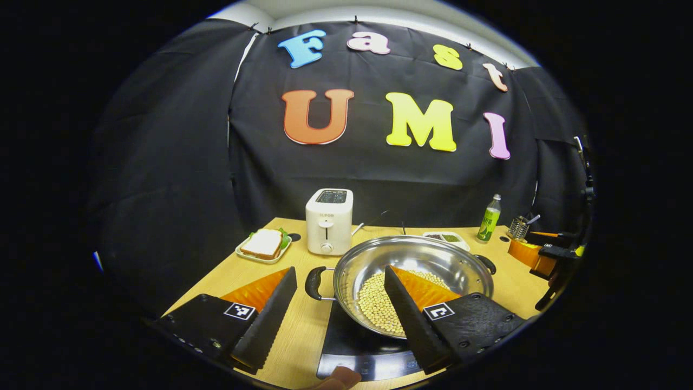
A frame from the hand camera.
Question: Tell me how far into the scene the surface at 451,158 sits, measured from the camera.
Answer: Around 25.4 inches

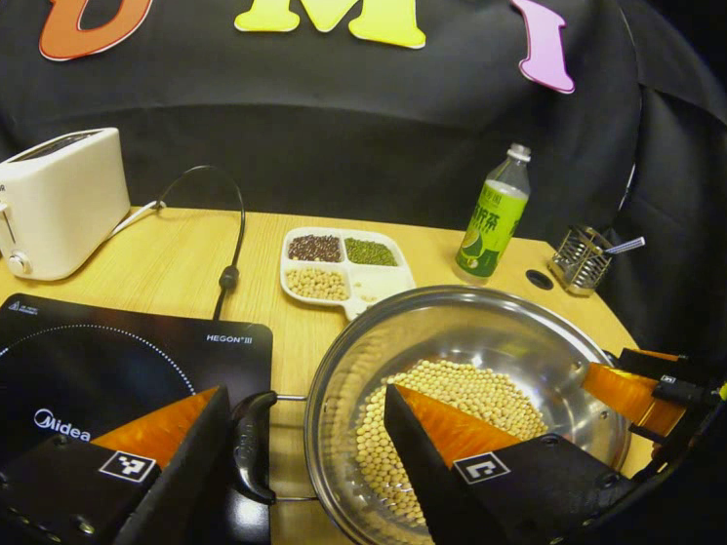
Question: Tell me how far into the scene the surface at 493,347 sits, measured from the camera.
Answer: Around 10.0 inches

